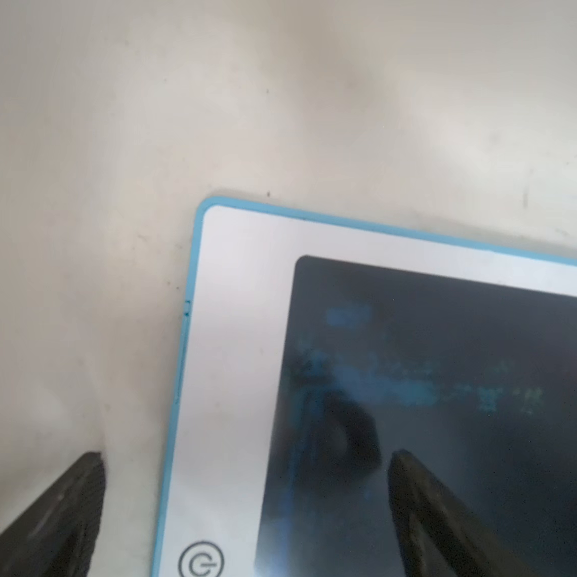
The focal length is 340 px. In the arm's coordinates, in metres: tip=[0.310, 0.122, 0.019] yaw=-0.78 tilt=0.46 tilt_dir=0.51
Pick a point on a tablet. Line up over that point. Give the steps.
Tablet: pixel (549, 374)
Where the gripper would land: (250, 472)
Error right in the picture ≈ 0.093 m
Error up in the picture ≈ 0.023 m
Picture right, in the arm's axes = (cos(yaw), sin(yaw)) = (cos(-0.78), sin(-0.78)) = (0.711, -0.703)
Picture up, in the arm's axes = (-sin(yaw), cos(yaw)) = (0.703, 0.711)
Move = error right · picture right + error up · picture up = 0.093 · (0.711, -0.703) + 0.023 · (0.703, 0.711) = (0.082, -0.049) m
Target = tip + move = (0.310, 0.122) + (0.082, -0.049) = (0.392, 0.073) m
Length of the move = √(0.082² + (-0.049)²) = 0.096 m
Lined up already (within 0.02 m)? 0.096 ≥ 0.02, so no
